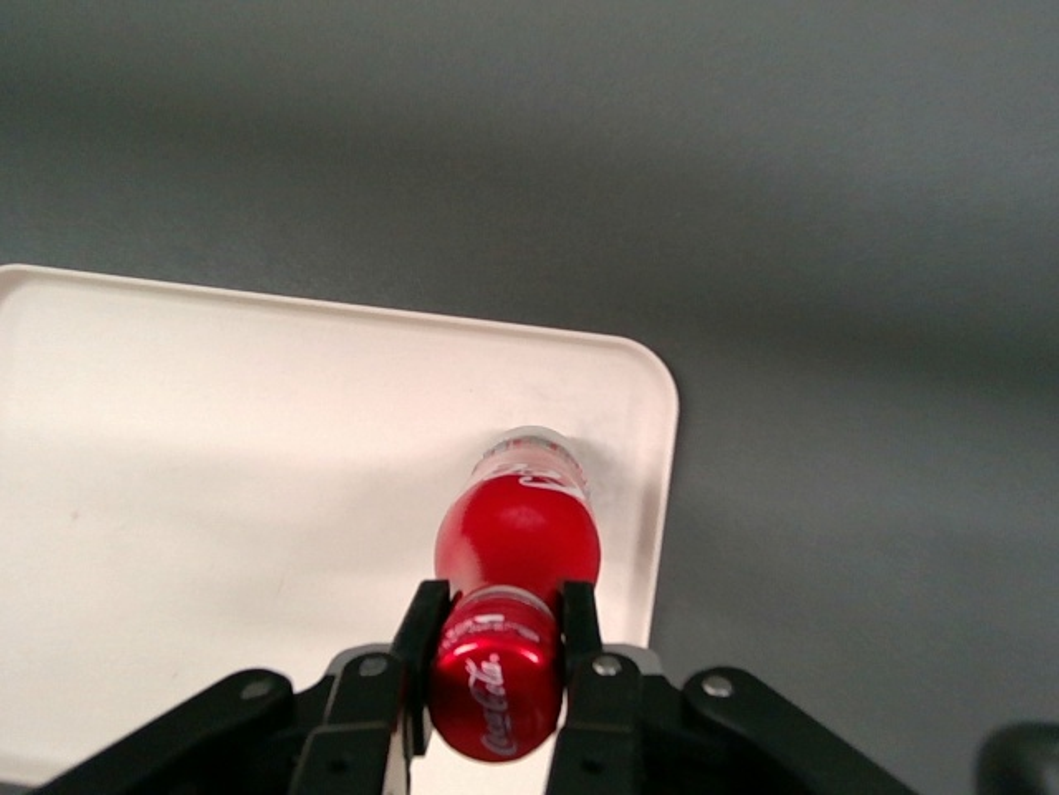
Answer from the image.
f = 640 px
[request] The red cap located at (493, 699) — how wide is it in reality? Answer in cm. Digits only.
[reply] 2.4
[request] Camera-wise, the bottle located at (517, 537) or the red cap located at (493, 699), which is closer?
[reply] red cap
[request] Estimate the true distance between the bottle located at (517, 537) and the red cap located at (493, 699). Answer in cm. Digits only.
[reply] 5.2
